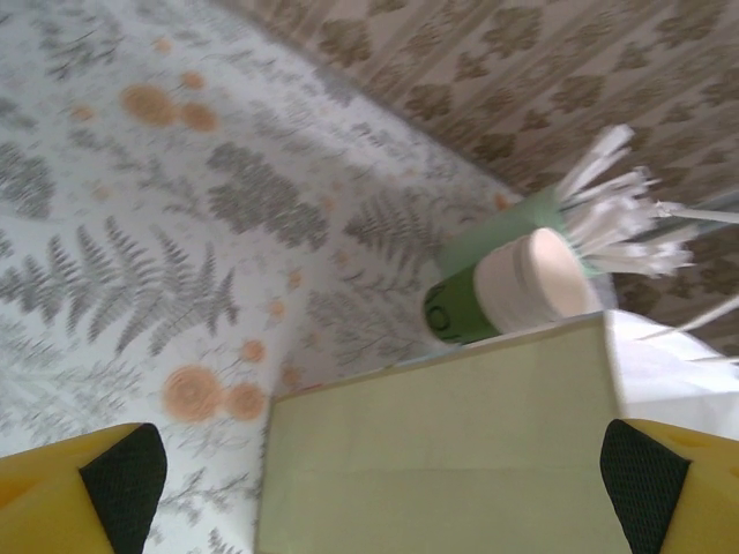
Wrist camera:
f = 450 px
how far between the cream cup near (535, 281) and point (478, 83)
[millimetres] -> 335
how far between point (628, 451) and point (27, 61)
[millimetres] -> 426
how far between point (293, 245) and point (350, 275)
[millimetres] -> 66
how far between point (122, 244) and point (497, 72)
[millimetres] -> 481
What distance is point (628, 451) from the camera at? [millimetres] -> 85
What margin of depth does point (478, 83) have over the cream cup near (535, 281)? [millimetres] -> 214
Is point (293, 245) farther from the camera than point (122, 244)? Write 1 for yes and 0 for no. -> 1
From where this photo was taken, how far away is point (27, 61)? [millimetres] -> 322
